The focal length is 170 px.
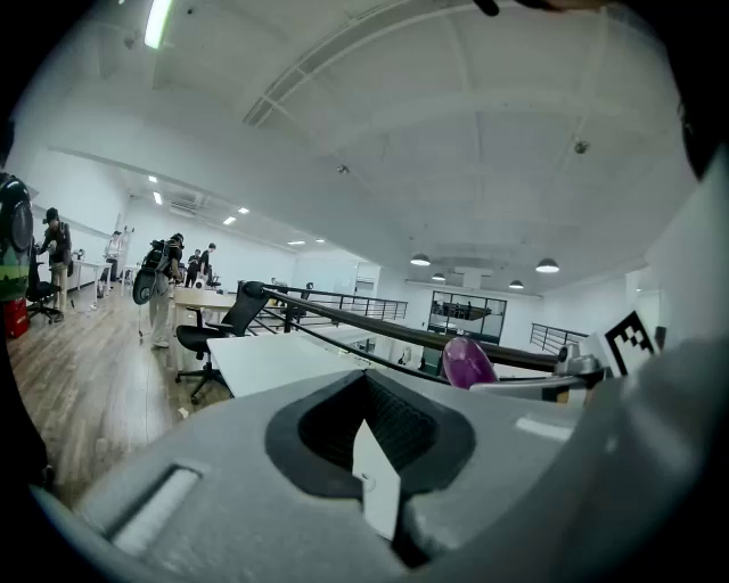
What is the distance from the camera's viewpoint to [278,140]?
2091 millimetres

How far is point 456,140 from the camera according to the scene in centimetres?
194.8

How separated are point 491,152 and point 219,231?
7877 millimetres

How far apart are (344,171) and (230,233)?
556.4 cm

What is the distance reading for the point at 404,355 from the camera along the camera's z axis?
852.4 centimetres

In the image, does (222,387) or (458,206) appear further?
(458,206)

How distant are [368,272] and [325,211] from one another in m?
3.343

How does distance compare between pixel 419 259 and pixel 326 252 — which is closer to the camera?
pixel 419 259

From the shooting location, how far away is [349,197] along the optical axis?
11.946 feet

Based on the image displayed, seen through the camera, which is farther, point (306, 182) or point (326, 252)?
point (326, 252)

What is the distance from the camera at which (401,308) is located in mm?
7128

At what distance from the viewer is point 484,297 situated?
6.394 m

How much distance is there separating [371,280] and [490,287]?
5.019 m

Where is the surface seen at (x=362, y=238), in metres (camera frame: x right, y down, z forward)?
(-0.051, -1.417, 4.571)

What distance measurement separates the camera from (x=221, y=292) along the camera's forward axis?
2163 millimetres

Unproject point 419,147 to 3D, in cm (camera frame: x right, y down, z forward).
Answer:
(89.3, -232.6, 224.8)

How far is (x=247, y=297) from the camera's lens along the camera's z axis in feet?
5.459

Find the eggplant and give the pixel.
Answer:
[467,363]
